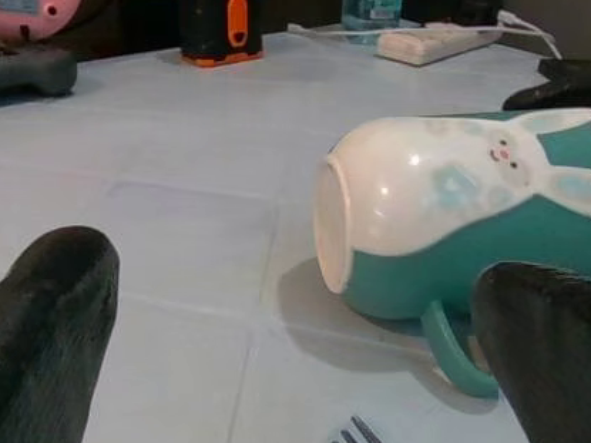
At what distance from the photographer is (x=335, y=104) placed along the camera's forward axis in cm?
48.1

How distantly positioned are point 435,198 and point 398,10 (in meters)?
0.555

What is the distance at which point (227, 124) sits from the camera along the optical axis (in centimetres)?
43.4

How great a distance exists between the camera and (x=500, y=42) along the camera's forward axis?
72.2cm

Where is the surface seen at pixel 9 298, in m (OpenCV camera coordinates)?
(-0.036, 0.010, 0.070)

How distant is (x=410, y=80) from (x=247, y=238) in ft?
1.093

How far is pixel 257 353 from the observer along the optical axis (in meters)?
0.219

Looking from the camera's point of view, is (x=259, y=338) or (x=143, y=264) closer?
(x=259, y=338)

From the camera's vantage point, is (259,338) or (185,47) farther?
(185,47)

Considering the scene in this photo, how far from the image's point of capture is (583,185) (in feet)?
0.674

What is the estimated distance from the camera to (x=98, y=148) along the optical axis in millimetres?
389

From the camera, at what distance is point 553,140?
0.214 metres

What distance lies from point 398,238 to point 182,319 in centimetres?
9.6

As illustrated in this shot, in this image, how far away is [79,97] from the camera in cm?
48.5

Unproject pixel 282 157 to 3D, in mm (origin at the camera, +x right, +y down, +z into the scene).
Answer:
(-9, -43, 383)

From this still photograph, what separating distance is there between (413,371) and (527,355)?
13.1 cm

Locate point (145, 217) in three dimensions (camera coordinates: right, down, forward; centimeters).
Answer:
(-8.2, -0.2, 30.8)

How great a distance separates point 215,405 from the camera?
195 mm

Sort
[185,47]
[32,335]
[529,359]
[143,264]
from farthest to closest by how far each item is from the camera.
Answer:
[185,47], [143,264], [529,359], [32,335]

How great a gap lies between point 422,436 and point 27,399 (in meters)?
0.152

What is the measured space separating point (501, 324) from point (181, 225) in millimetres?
227

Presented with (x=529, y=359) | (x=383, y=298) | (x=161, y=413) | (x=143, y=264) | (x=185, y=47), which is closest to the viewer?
(x=529, y=359)

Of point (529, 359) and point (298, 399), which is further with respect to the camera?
point (298, 399)
